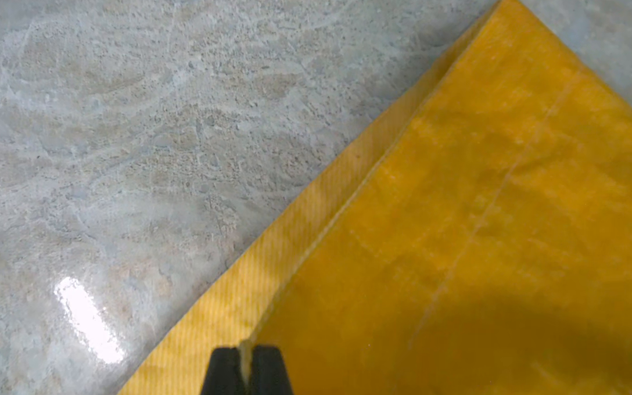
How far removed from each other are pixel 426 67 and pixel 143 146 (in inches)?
5.57

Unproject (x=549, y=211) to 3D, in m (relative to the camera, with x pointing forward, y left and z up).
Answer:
(0.188, -0.096, -0.003)

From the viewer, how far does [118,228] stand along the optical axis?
169mm

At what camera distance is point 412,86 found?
193 millimetres

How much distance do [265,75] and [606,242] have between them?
0.158 meters

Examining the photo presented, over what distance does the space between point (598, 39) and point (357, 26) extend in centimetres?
11.9

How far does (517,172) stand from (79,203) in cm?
19.8

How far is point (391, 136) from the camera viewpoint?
188 millimetres

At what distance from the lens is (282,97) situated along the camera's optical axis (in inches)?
7.26

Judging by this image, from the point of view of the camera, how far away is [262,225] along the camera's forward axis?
182 millimetres

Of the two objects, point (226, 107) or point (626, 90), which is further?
point (626, 90)

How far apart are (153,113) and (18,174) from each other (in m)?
0.068

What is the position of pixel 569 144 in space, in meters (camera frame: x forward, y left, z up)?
(0.198, -0.111, 0.024)

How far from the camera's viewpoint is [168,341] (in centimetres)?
16.9

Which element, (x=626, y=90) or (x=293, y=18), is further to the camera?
(x=626, y=90)

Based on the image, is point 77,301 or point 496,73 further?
point 496,73

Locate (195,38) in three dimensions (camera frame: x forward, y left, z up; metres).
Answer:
(0.177, 0.059, 0.073)

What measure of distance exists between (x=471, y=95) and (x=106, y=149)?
6.79 inches

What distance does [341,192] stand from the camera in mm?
185

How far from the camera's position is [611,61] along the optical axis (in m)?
0.213

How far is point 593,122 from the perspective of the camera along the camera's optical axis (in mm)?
201
